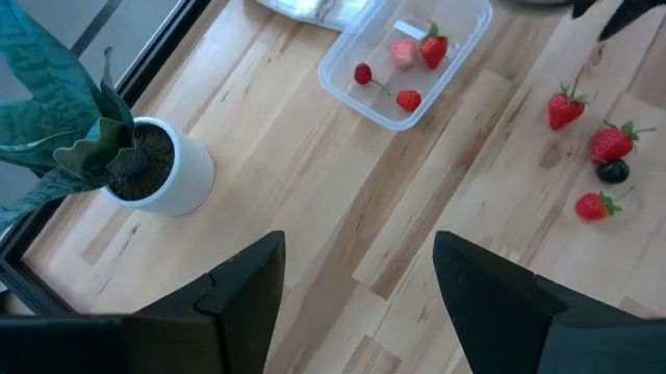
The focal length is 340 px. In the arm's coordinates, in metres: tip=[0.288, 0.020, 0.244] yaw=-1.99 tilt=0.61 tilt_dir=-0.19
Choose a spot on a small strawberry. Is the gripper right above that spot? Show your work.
Small strawberry: at (433, 47)
Spot straight below the gripper: (383, 265)
Offset right in the image ≈ 0.063 m
Offset up in the image ≈ 0.233 m
Image right, in the arm's axes = (cos(yaw), sin(yaw)) = (cos(-1.99), sin(-1.99)) = (-0.407, -0.913)
Image up, in the arm's axes = (-sin(yaw), cos(yaw)) = (0.913, -0.407)
Move = offset right * image right + offset up * image up = 0.063 * (-0.407, -0.913) + 0.233 * (0.913, -0.407) = (0.187, -0.152) m
Target = tip + move = (0.288, 0.020) + (0.187, -0.152) = (0.475, -0.132) m
Distance to move = sqrt(0.187^2 + (-0.152)^2) = 0.241 m
Lined up (within 0.02 m)? 0.241 >= 0.02, so no
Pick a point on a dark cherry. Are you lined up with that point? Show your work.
Dark cherry: at (614, 169)
Spot straight below the gripper: (383, 265)
Offset right in the image ≈ 0.226 m
Offset up in the image ≈ 0.089 m
Image right, in the arm's axes = (cos(yaw), sin(yaw)) = (cos(-1.99), sin(-1.99)) = (-0.407, -0.913)
Image up, in the arm's axes = (-sin(yaw), cos(yaw)) = (0.913, -0.407)
Move = offset right * image right + offset up * image up = 0.226 * (-0.407, -0.913) + 0.089 * (0.913, -0.407) = (-0.011, -0.243) m
Target = tip + move = (0.288, 0.020) + (-0.011, -0.243) = (0.277, -0.223) m
Distance to move = sqrt((-0.011)^2 + (-0.243)^2) = 0.243 m
Lined up (within 0.02 m)? 0.243 >= 0.02, so no
